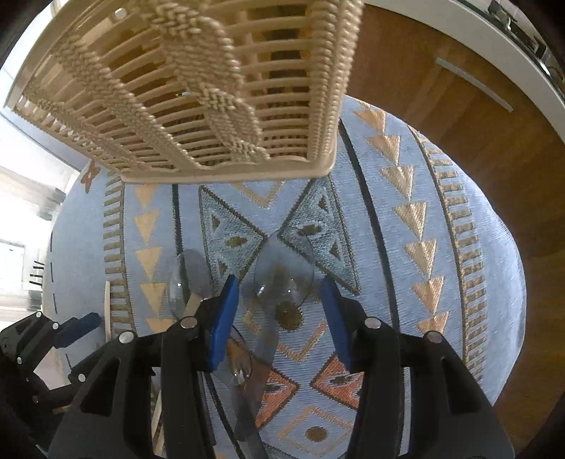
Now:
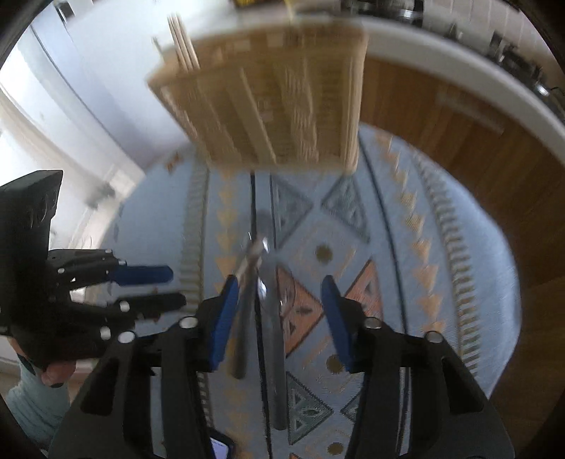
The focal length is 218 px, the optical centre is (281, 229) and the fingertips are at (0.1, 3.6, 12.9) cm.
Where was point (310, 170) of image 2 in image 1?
[258, 177]
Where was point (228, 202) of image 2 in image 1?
[148, 234]
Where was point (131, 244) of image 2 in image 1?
[61, 291]
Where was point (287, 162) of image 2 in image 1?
[222, 167]
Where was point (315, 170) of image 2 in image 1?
[265, 176]
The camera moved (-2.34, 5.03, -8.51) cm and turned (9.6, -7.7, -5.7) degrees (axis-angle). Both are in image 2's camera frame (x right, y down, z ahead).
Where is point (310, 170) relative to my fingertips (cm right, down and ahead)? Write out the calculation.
Match in image 1: (258, 177)
Lens distortion: small
With the camera's turn undone = (258, 177) rotated by (-9.6, 7.7, 5.7) degrees = (291, 214)
Disparity in y = 214 - 170 = 44 px
Pixels from centre = 214 - 229 = -15 px
Depth = (focal length * move down - pixels from centre * move ahead) / disparity = (218 * 5.03 - (-15) * (-8.51)) / 44 = (1096.54 - 127.65) / 44 = 968.89 / 44 = 22.0 cm
Right of the camera ≈ 3.0 cm
Down from the camera ≈ -6.3 cm
From the fingertips = (right, down, depth) - fingertips = (3.0, -6.3, 22.0) - (0.1, 3.6, 12.9) = (2.9, -9.9, 9.1) cm
Between the fingers? no
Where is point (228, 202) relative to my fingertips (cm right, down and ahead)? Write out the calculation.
Match in image 1: (148, 234)
Lens distortion: large, but it mostly cancels out here
With the camera's turn undone = (148, 234) rotated by (-9.6, 7.7, 5.7) degrees = (182, 258)
Disparity in y = 258 - 202 = 56 px
Pixels from centre = 258 - 229 = 29 px
Depth = (focal length * move down - pixels from centre * move ahead) / disparity = (218 * 5.03 - 29 * (-8.51)) / 56 = (1096.54 - (-246.79)) / 56 = 1343.33 / 56 = 24.0 cm
Right of the camera ≈ -6.0 cm
Down from the camera ≈ -3.1 cm
From the fingertips = (right, down, depth) - fingertips = (-6.0, -3.1, 24.0) - (0.1, 3.6, 12.9) = (-6.1, -6.7, 11.1) cm
Between the fingers? no
